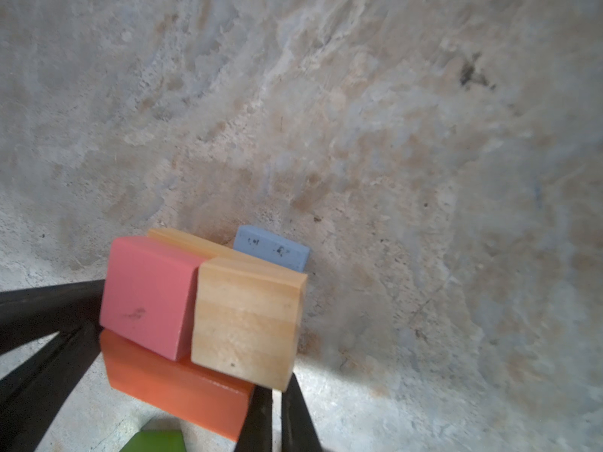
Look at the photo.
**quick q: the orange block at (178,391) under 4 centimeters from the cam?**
No.

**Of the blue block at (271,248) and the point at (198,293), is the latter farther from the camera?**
No.

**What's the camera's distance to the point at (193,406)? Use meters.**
Relative to the camera, the point at (193,406) sits at a depth of 0.086 meters.

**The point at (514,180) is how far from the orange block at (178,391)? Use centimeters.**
The distance of the orange block at (178,391) from the point at (514,180) is about 14.0 centimeters.

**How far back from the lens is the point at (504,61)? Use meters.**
From the viewpoint of this photo, the point at (504,61) is 0.098 meters away.

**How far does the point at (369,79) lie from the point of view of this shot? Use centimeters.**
The distance between the lens and the point at (369,79) is 10.5 centimeters.

